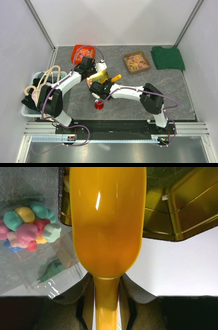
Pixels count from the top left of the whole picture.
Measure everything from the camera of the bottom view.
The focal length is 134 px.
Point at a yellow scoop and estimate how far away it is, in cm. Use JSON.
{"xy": [107, 218], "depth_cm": 9.8}
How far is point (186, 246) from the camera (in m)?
0.527
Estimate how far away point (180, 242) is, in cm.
53.5
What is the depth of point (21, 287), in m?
0.610
